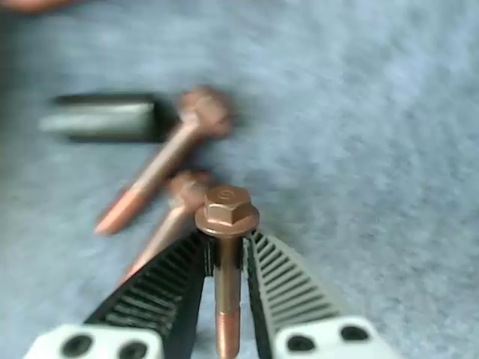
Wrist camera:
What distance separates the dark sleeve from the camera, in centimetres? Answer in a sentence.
The dark sleeve is at a depth of 12.1 cm.
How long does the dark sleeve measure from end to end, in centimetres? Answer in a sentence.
Physically, the dark sleeve is about 5.1 cm in length.
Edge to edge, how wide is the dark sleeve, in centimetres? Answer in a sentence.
The real width of the dark sleeve is roughly 1.8 cm.
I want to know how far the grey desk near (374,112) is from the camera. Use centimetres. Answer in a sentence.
The range from the camera to the grey desk is 11.6 cm.
